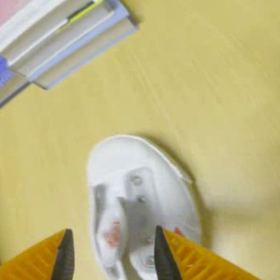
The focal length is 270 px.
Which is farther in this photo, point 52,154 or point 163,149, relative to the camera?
point 52,154

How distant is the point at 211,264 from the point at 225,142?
153 mm

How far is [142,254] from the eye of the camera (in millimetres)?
205

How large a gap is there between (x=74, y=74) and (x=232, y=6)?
0.23 meters

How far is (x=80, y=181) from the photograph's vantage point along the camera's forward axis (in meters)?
0.30

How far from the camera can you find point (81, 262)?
26.9 centimetres

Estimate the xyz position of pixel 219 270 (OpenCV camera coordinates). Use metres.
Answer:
(0.035, 0.064, 0.099)

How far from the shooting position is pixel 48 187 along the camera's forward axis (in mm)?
317

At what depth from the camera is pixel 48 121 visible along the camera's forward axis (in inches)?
13.62

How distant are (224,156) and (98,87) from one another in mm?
179

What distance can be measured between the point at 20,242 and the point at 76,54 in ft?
1.00

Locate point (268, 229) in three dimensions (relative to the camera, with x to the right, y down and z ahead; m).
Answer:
(0.112, 0.088, 0.200)

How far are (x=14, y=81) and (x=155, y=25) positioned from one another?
23.4cm

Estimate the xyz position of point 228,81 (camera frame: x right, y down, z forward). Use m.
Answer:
(0.089, -0.066, 0.250)

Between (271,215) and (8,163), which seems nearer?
(271,215)

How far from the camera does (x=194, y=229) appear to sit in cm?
21.1

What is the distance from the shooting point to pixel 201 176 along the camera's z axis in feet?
0.79

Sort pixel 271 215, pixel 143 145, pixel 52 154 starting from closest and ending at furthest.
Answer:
pixel 271 215
pixel 143 145
pixel 52 154

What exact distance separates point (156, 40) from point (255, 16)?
124 millimetres

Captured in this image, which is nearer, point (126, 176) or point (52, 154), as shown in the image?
point (126, 176)

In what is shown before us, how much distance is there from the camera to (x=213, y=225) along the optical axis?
0.22 m

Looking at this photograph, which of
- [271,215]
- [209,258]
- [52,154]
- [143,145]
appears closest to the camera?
[209,258]

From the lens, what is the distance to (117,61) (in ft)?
1.04
